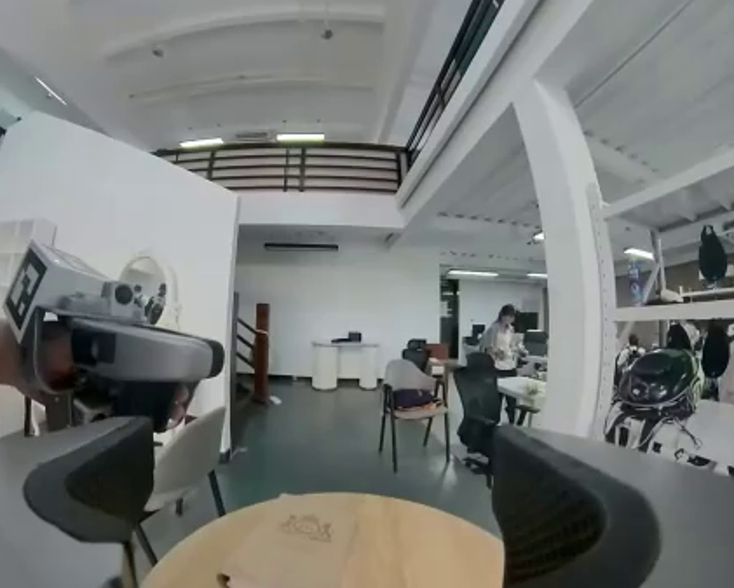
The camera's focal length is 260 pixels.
How far are the spot at pixel [461, 273] and the spot at pixel [440, 88] from each other? Answer in feet. Answer: 11.0
What's the straight distance from the spot at pixel [346, 145] over to the spot at pixel [370, 398]? Answer in feet. Answer: 12.0
Is the spot at pixel [440, 88] nearer to the camera than the spot at pixel [196, 264], or the other way round? Answer: spot at pixel [196, 264]
From this vantage point, how far off is the spot at pixel [461, 273]? Answer in feet. Answer: 17.1
The spot at pixel [346, 145] — depth? Answer in feet. Answer: 11.8
Could you work out the distance between the spot at pixel [197, 84] and the spot at pixel [319, 505]? Answer in feet. Answer: 23.7
